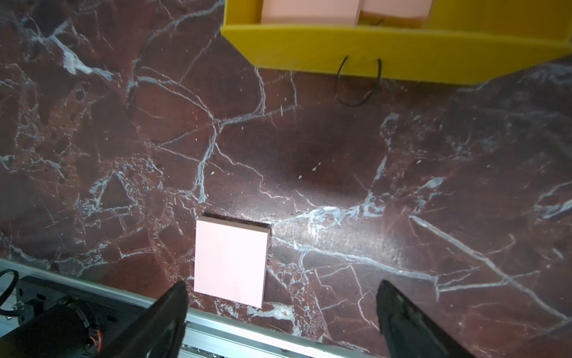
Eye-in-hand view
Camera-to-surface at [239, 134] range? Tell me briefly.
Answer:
About 20.0 cm from the camera.
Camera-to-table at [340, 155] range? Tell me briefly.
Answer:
About 18.5 cm from the camera.
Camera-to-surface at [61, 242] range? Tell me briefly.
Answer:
About 26.2 cm from the camera.
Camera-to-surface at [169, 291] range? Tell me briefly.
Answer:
About 8.4 cm from the camera.
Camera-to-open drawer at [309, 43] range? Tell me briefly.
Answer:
About 13.0 cm from the camera.
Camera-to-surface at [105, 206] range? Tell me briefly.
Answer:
About 24.1 cm from the camera.
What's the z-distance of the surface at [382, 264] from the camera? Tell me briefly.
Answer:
I'd say 18.9 cm.
